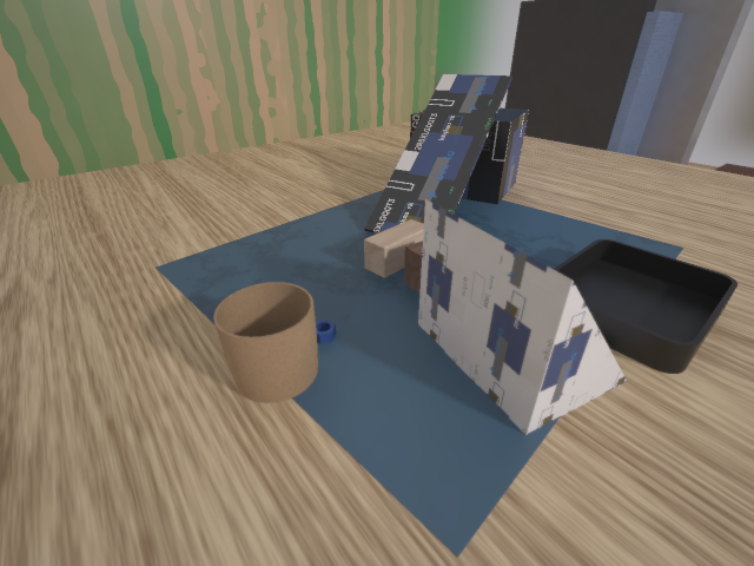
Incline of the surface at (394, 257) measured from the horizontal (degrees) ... 90
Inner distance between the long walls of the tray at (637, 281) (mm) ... 99
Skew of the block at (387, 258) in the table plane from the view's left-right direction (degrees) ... 45
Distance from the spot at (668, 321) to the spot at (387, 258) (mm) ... 223
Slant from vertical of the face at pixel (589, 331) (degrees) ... 0
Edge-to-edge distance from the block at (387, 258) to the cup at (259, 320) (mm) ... 109
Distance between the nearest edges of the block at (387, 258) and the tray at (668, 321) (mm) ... 115
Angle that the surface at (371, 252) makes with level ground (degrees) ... 90
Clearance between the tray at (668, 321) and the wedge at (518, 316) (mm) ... 6
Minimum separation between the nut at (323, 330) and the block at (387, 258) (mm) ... 84
